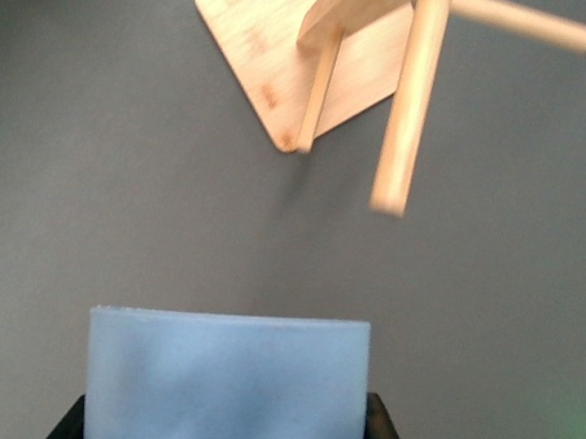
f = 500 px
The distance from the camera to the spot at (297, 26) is forty-five centimetres.
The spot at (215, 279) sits fifty centimetres from the camera.
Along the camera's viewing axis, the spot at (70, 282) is forty-eight centimetres out.
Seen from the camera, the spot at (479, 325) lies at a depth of fifty-four centimetres.
